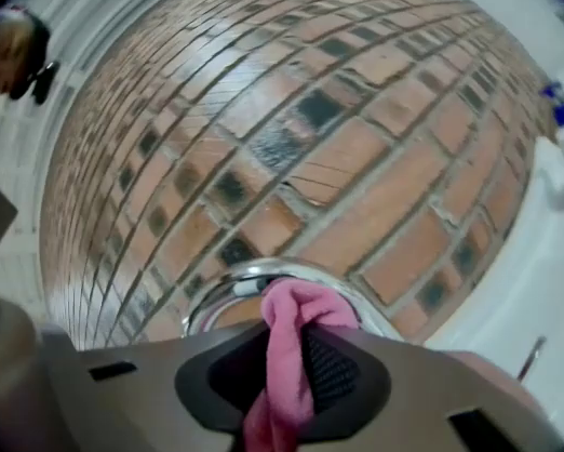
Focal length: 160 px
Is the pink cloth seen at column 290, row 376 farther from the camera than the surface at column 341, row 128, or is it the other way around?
the surface at column 341, row 128
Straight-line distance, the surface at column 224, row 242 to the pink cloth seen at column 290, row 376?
14.5cm
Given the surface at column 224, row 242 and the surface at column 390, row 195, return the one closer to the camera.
the surface at column 390, row 195
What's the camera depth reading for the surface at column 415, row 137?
14.3cm
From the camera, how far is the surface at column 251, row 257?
17.5cm
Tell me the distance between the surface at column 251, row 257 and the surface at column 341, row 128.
17.3cm
